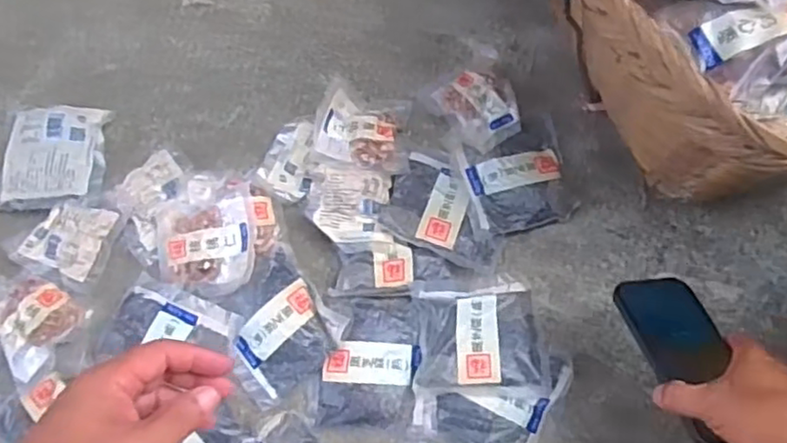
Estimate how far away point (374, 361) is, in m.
0.716
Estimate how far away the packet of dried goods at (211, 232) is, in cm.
77.0
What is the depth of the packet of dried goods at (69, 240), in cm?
77.5
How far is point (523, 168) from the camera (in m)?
0.774
